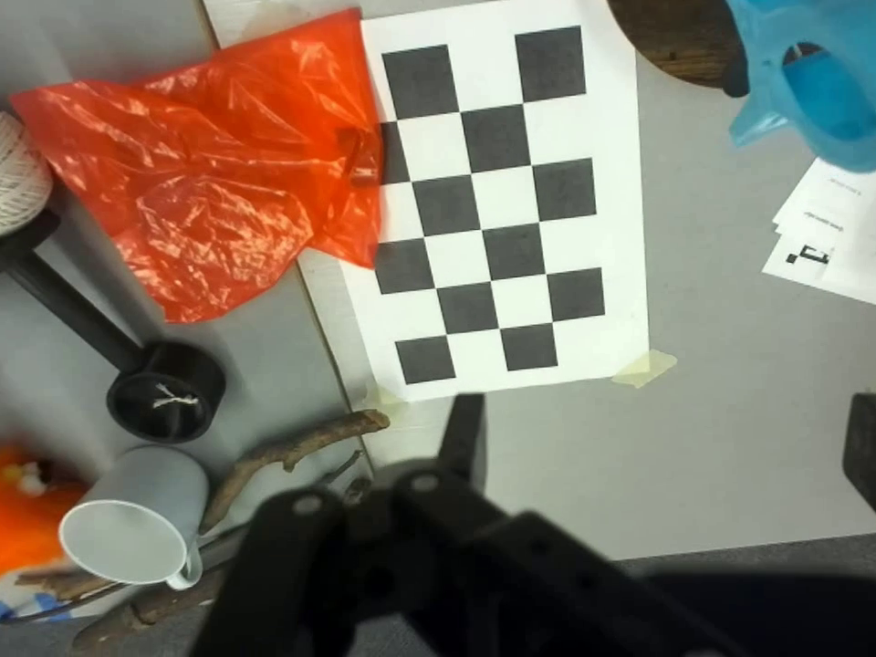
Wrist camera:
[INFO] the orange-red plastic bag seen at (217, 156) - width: 18.2 cm.
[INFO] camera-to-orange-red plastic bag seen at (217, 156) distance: 40.6 cm.
